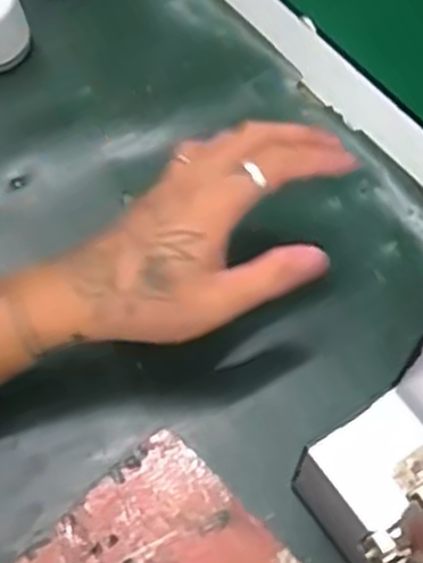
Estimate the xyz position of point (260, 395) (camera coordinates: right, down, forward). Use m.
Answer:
(0.029, 0.069, 0.474)

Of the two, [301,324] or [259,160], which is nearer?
[259,160]

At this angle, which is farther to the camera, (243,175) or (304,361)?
(304,361)

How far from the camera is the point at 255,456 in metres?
0.46

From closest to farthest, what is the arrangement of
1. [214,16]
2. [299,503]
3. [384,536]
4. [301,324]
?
[384,536] → [299,503] → [301,324] → [214,16]

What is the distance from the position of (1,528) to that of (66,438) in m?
0.06

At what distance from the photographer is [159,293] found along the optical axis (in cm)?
39.3

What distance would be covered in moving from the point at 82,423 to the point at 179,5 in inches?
13.43

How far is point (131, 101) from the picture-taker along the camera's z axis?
570 mm

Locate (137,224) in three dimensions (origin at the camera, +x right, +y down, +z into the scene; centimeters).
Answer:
(-4.0, -3.1, 41.4)

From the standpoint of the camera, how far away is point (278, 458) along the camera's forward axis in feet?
1.50

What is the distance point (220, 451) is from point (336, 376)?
3.27 inches

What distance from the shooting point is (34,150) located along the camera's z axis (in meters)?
0.56

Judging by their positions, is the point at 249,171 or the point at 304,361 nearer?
the point at 249,171

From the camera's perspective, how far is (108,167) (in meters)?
0.54

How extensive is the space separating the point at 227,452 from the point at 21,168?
0.25 metres

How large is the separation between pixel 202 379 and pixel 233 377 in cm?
1.9

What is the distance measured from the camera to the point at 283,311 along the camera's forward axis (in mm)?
493

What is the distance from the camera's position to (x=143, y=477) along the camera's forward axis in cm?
40.7

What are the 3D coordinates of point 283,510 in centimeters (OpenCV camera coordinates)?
(4.0, 12.9, 44.5)

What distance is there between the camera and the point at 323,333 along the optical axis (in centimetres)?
48.6

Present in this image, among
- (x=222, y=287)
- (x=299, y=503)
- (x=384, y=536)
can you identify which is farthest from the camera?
(x=299, y=503)

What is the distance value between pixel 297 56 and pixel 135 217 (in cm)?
26.8
